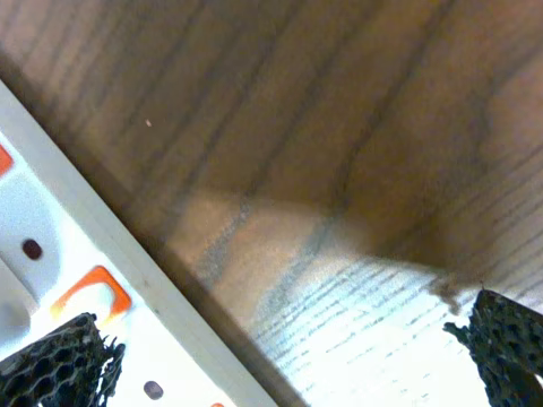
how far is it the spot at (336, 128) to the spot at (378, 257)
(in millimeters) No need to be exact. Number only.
40
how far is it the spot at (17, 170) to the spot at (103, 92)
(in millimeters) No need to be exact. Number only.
34
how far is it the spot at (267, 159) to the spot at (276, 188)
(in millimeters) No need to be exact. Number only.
9
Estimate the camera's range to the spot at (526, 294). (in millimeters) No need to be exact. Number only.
101
